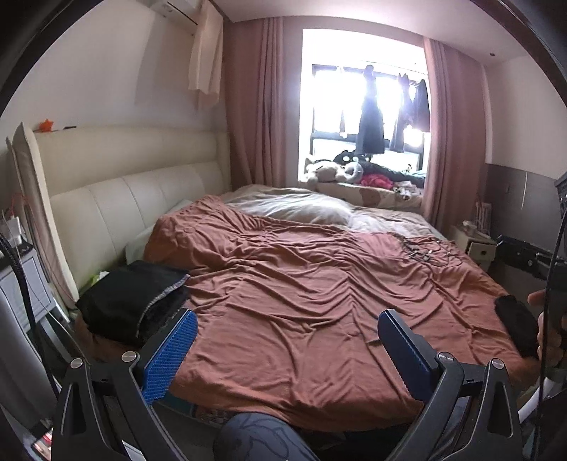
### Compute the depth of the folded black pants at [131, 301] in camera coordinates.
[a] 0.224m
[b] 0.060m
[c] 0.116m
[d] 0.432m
d

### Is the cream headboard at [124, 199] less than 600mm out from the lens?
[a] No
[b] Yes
a

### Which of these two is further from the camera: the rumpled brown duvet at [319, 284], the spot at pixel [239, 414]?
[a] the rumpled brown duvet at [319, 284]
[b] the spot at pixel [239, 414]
a

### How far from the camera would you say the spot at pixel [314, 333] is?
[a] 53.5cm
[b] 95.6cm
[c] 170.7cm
a

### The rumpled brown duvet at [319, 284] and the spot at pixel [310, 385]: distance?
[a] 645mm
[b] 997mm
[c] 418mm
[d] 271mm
c

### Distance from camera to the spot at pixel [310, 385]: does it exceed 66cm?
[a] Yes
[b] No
b

